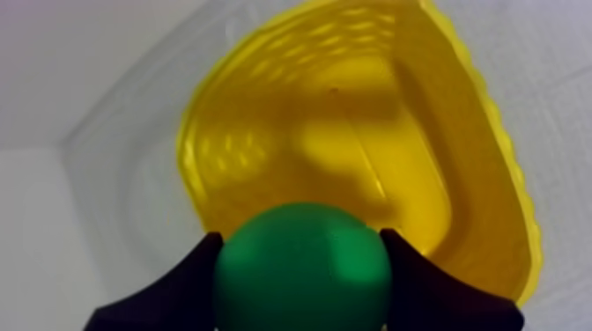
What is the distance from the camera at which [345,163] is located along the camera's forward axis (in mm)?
302

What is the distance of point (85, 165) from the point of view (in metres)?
0.458

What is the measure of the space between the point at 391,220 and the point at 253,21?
239mm

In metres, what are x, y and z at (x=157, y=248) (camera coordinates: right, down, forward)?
(-0.180, 0.105, 0.409)

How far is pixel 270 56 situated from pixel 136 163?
0.877ft

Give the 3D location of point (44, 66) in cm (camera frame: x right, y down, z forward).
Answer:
(-29.5, -12.0, 30.7)

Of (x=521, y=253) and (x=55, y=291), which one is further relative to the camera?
(x=55, y=291)

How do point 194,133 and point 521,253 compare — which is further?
point 194,133

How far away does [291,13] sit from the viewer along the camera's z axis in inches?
7.94

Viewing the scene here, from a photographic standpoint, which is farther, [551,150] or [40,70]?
[40,70]

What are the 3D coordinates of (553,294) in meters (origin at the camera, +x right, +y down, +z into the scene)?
(0.242, 0.118, 0.235)

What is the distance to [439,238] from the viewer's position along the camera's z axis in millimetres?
277

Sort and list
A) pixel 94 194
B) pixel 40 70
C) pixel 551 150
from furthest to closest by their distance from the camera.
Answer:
pixel 94 194, pixel 40 70, pixel 551 150

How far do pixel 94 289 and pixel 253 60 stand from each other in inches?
18.19

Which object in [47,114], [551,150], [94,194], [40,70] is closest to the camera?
[551,150]

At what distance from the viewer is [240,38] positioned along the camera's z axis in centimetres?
33.5

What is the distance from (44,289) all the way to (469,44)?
0.608 metres

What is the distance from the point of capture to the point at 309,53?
0.252 meters

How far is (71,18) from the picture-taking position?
0.268m

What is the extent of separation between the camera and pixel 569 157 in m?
0.226

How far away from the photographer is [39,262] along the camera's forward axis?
387 millimetres

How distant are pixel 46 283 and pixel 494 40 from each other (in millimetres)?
628

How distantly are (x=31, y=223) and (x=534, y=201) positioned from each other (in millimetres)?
633
